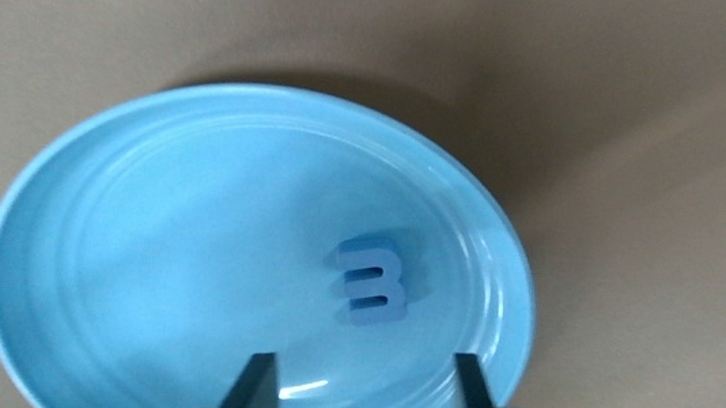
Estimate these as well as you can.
Would the gripper have to move left or right to meet the blue plate at pixel (162, 249)?
=> left
If the hand keeps moving straight where it points, how far until the fingertips are level with the blue plate at pixel (162, 249), in mm?
=> 35
